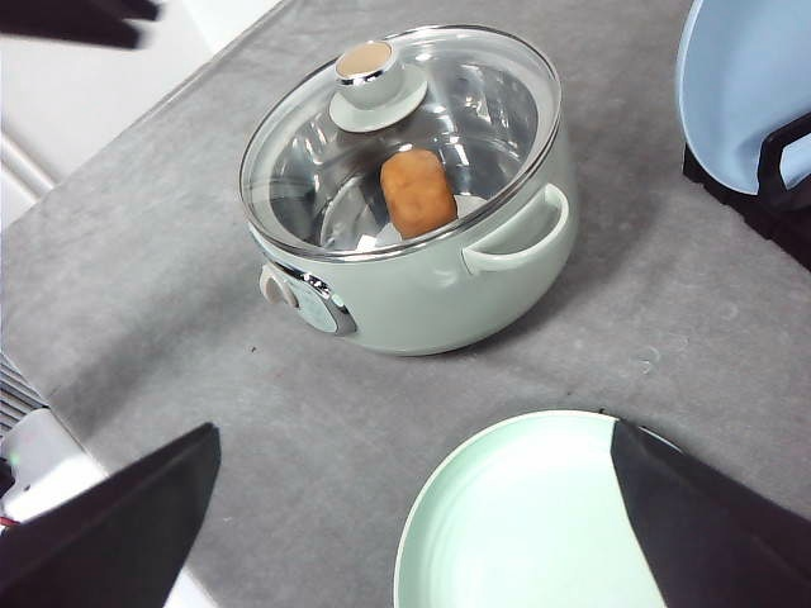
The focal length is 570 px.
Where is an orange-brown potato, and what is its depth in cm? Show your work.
Position in the image: (417, 190)
Opposite edges: (385, 201), (448, 180)
Span in pixels = √((448 − 385)² + (201 − 180)²) = 66 px
Physical span ≈ 5.0 cm
Distance from the camera = focal length × physical span ÷ span in pixels = 570 × 5.0 ÷ 66 = 43.2 cm
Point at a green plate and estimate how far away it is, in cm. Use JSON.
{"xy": [534, 519], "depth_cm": 35.5}
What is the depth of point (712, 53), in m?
0.387
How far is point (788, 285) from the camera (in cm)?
40.3
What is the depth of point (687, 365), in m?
0.391
